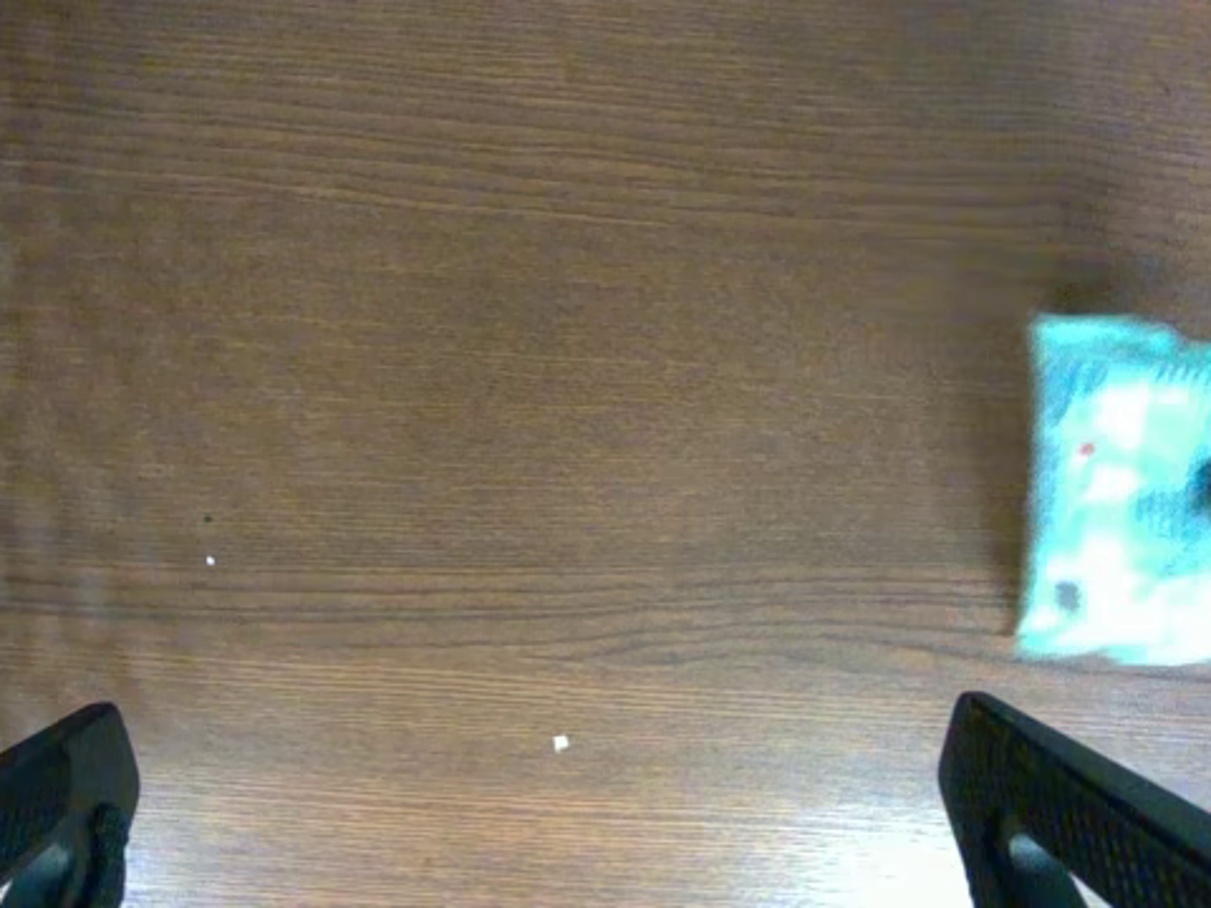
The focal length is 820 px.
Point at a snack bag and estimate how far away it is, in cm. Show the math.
Position in the image: (1156, 578)
Opposite edges: (1171, 663), (1187, 344)
Apparent span = sqrt((1187 - 1171)^2 + (663 - 344)^2) = 319 px
Real span ≈ 12.7 cm
Distance from the camera = focal length * real span / apparent span = 820 * 12.7 / 319 = 32.6 cm
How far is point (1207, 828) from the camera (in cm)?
6.4
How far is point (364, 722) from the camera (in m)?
0.319
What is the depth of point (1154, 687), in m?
0.324
